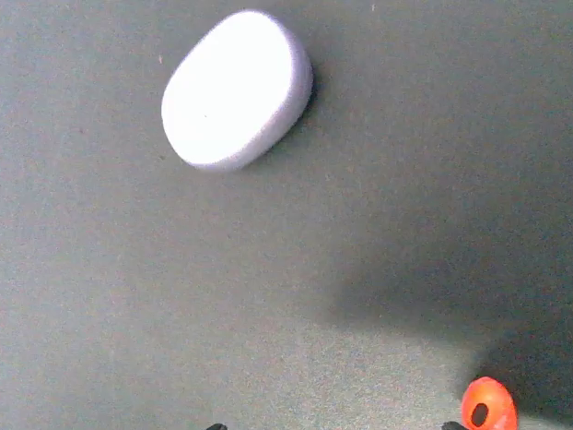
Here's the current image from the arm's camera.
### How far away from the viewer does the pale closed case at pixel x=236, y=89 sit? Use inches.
~5.5 in

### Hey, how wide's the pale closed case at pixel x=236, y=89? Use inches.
~2.4 in

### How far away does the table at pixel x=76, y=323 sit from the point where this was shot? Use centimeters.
~21.7 cm

